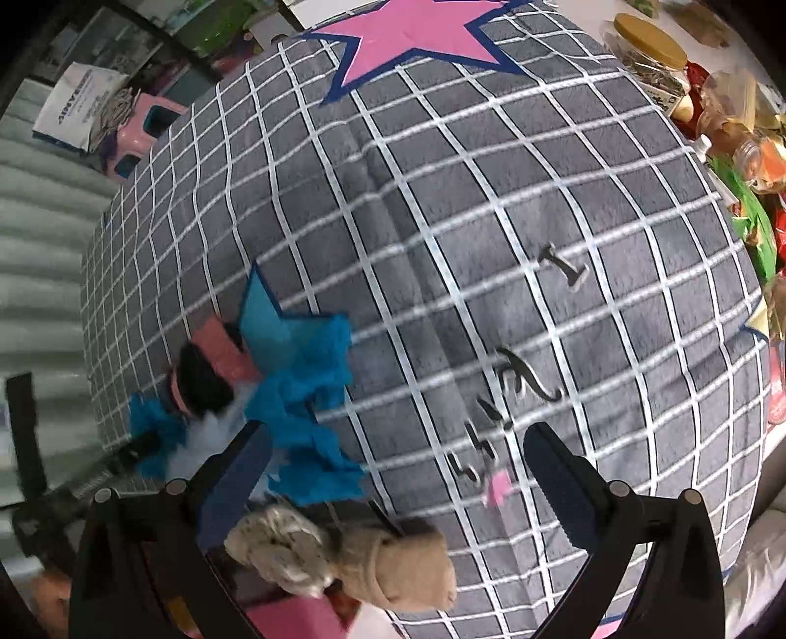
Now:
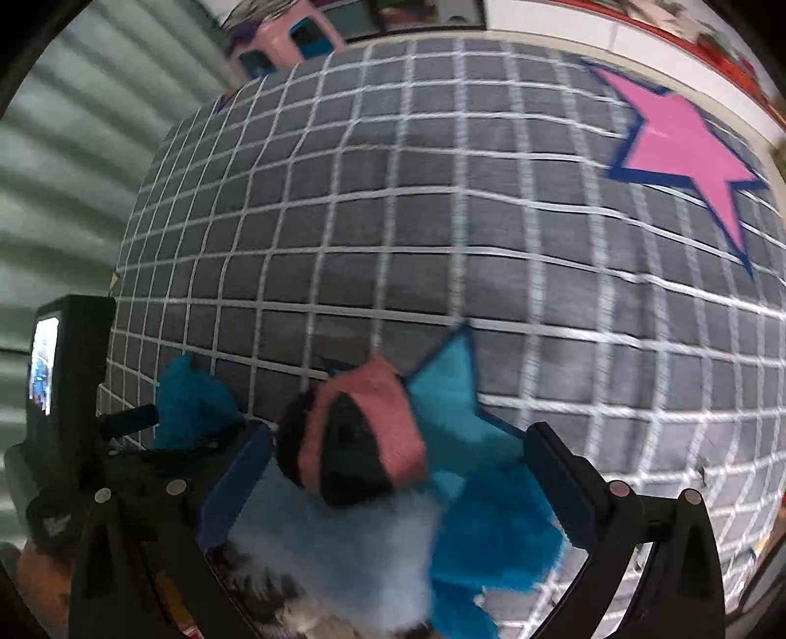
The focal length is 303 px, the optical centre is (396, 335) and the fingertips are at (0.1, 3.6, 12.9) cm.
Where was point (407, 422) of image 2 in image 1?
[232, 348]
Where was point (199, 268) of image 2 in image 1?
[129, 335]
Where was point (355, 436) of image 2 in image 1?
[197, 373]
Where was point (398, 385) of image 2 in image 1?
[224, 329]
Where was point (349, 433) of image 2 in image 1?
[192, 372]
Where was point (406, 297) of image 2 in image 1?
[221, 270]
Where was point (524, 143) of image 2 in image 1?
[263, 129]
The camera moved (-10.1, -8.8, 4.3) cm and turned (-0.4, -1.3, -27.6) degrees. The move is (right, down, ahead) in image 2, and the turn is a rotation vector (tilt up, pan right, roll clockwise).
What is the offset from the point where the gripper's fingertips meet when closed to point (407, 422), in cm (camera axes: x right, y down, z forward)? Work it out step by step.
In image 1: (232, 348)
Lens distortion: too large to triangulate
Estimated depth ≈ 13.4 cm
Right of the camera ≈ 0.5 cm
Down from the camera ≈ 4.0 cm
From the fingertips = (right, down, depth) − fingertips = (0.5, 4.0, 13.4) − (0.1, 3.6, 12.9) = (0.4, 0.4, 0.5) cm
Between the fingers? yes
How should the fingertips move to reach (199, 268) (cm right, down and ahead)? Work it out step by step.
In image 1: (129, 335)
Lens distortion: too large to triangulate
Estimated depth ≈ 21.4 cm
Right of the camera ≈ -16.8 cm
Down from the camera ≈ -5.7 cm
From the fingertips = (right, down, depth) − fingertips = (-16.8, -5.7, 21.4) − (0.1, 3.6, 12.9) = (-16.9, -9.3, 8.5) cm
Between the fingers? no
